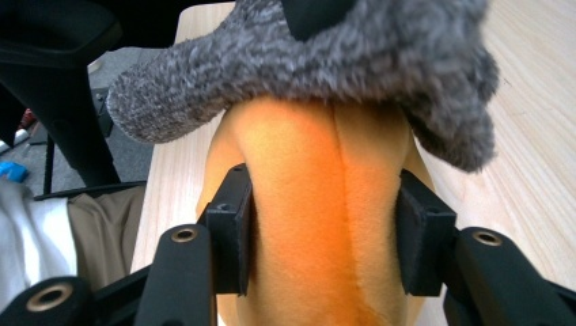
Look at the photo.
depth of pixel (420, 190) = 8.0 cm.
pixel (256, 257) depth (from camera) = 7.6 cm.
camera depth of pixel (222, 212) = 6.8 cm.
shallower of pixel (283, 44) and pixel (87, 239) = Pixel (283, 44).
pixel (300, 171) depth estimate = 7.4 cm.
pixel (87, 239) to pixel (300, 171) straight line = 29.6 cm.
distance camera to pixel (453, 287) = 6.6 cm.
